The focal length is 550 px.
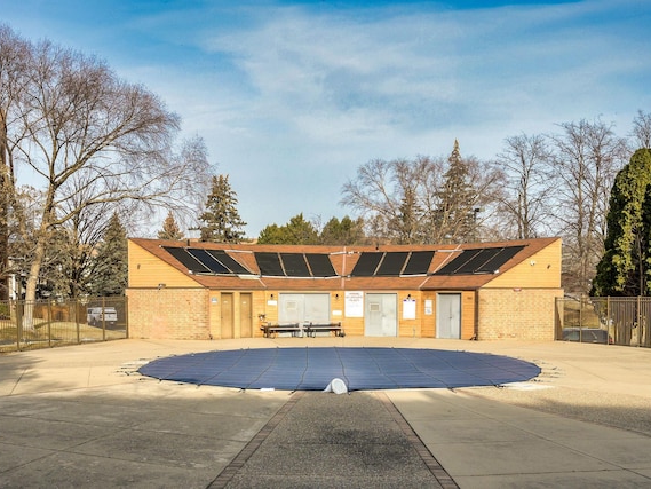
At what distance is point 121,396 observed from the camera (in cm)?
1188

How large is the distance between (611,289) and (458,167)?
28513 mm

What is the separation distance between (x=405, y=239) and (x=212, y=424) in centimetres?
4444

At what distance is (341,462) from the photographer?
7.30 meters

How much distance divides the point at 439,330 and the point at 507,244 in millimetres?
6176

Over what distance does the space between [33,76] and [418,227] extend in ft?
112

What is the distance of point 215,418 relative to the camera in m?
9.90

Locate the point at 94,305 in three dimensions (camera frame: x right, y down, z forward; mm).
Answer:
(-12329, 3239, 29577)

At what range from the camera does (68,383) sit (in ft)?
45.0

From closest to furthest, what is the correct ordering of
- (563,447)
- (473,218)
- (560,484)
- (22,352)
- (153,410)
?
(560,484) → (563,447) → (153,410) → (22,352) → (473,218)

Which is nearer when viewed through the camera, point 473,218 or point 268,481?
point 268,481

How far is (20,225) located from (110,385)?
16.0 m

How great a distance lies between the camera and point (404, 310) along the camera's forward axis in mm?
28571

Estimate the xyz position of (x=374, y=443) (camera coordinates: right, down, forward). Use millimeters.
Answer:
(737, 2979, 8233)

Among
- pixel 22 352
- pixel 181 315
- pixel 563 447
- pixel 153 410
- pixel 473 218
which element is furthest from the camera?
pixel 473 218

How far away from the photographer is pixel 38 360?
1865 centimetres

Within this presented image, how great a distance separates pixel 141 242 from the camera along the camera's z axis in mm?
28052

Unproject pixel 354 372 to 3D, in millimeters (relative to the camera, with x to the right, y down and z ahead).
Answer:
(821, 3667, 15748)

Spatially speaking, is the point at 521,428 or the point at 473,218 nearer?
the point at 521,428

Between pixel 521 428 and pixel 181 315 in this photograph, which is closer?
pixel 521 428

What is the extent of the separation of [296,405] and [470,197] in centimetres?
4322

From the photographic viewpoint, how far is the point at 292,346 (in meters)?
23.6

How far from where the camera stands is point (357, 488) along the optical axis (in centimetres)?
628
